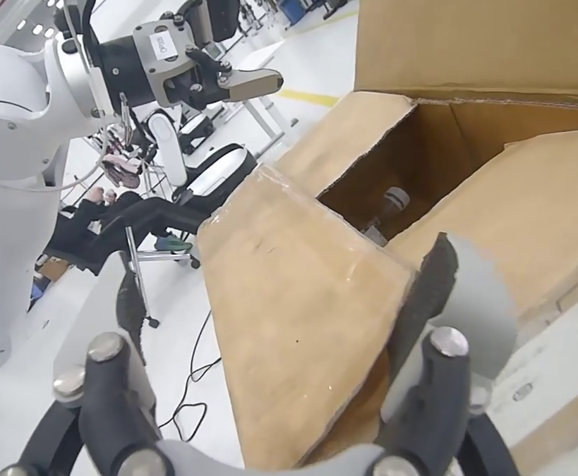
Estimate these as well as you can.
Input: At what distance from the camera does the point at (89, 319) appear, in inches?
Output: about 3.5 in
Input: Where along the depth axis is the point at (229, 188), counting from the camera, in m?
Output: about 2.280 m
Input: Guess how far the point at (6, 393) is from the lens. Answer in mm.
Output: about 2869 mm
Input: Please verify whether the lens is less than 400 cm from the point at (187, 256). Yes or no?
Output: yes
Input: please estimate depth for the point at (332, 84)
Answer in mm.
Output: about 2924 mm
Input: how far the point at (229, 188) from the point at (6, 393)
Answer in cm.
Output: about 285.1 cm
